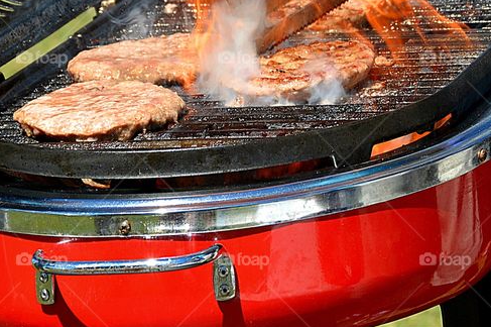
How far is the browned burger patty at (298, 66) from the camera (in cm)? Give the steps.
Opposite edges: (240, 85), (375, 55)
True span ≈ 27.6 cm
Span in the image = √((375 - 240)² + (85 - 55)²) = 138 px
Focal length ≈ 1150 px
Depth = focal length × true span / span in the image = 1150 × 27.6 / 138 = 230.0 cm
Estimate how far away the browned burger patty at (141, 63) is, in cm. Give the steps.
Opposite edges: (69, 61), (199, 60)
True span ≈ 28.0 cm
Span in the image = √((199 - 69)² + (61 - 60)²) = 130 px
Depth = focal length × true span / span in the image = 1150 × 28.0 / 130 = 247.7 cm
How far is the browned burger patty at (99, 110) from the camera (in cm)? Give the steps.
Opposite edges: (17, 110), (184, 110)
True span ≈ 31.2 cm
Span in the image = 184 - 17 = 167 px
Depth = focal length × true span / span in the image = 1150 × 31.2 / 167 = 214.9 cm
